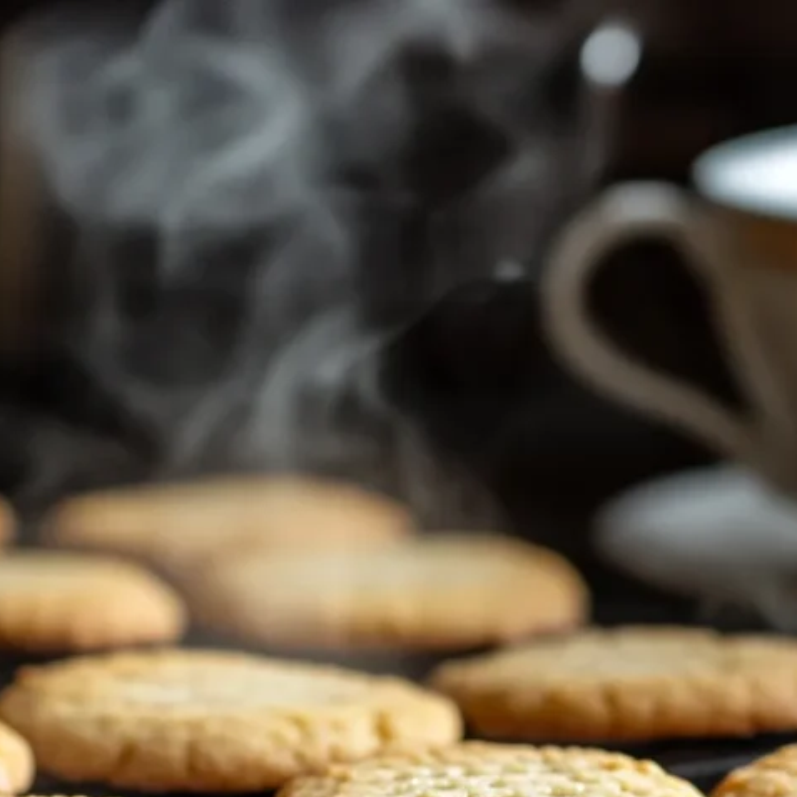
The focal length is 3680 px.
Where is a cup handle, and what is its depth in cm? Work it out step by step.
Location: (597, 345)
Opposite edges: (593, 204), (722, 453)
Span in pixels = √((722 - 593)² + (453 - 204)²) = 280 px
Actual span ≈ 4.8 cm
Distance = focal length × actual span / span in pixels = 3680 × 4.8 / 280 = 63.1 cm
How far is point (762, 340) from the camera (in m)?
0.60
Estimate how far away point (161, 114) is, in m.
0.70
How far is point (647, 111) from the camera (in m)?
0.75
